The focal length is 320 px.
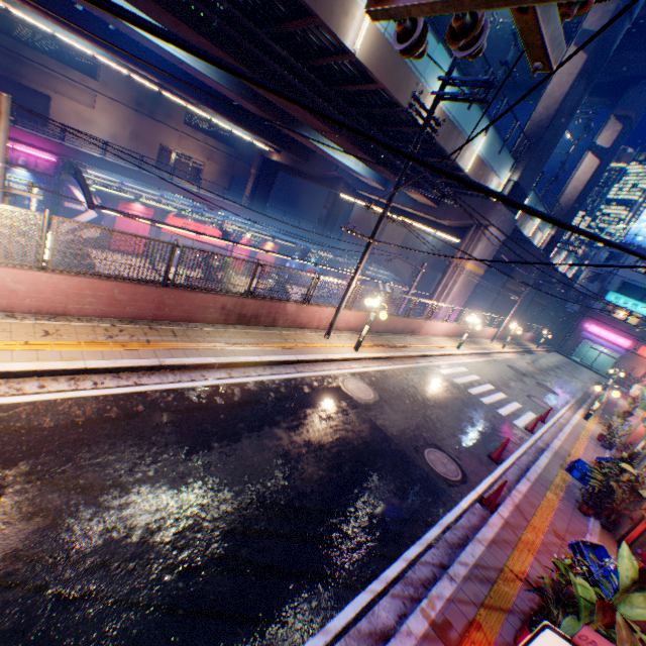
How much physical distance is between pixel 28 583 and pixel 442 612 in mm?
5285

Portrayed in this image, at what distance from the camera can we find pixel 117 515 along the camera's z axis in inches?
172

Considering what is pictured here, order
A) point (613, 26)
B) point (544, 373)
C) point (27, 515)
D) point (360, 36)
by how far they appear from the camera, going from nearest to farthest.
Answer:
point (27, 515)
point (360, 36)
point (613, 26)
point (544, 373)

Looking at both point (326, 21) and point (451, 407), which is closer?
point (326, 21)

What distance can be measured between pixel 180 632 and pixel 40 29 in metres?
51.4

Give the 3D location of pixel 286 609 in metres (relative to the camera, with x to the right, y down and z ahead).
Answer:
(-0.48, 3.70, 4.18)

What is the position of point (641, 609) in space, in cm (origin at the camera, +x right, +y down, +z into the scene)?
(380, 341, 385)

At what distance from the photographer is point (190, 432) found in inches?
241

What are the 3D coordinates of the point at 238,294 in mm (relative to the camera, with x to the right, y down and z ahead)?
(-2599, -887, 9961)

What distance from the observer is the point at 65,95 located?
36.0m

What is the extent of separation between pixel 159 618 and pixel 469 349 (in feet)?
72.0

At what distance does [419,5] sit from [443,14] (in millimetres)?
94

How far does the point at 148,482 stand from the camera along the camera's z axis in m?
4.93

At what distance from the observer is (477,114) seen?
16.3 m

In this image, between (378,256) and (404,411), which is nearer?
(404,411)

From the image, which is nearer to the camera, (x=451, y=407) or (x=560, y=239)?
(x=451, y=407)

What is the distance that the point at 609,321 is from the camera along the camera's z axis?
41.8 metres

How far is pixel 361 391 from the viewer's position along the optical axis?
415 inches

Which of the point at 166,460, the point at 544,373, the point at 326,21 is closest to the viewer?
the point at 166,460

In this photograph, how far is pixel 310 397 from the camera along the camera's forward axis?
29.3 feet

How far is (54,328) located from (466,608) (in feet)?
30.2

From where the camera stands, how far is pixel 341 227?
1065 cm

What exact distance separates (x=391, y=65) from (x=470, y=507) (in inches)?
571
